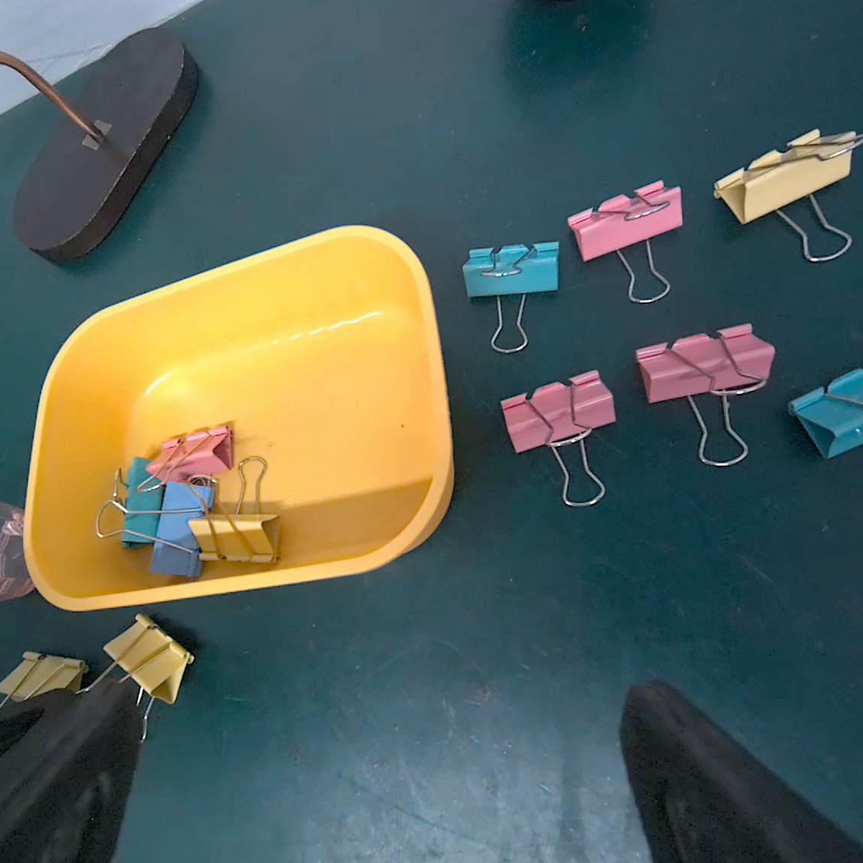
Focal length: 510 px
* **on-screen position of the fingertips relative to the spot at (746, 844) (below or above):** above
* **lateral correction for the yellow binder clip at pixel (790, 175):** right 20.7 cm
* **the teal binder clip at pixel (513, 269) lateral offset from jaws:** right 7.6 cm
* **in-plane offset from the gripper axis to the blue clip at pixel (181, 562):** left 11.5 cm, down 11.8 cm
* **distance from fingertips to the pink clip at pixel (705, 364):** 22.3 cm
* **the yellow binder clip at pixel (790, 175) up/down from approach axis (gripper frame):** up 7.9 cm
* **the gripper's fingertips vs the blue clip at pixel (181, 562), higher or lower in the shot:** lower
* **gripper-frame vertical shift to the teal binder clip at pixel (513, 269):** up 3.5 cm
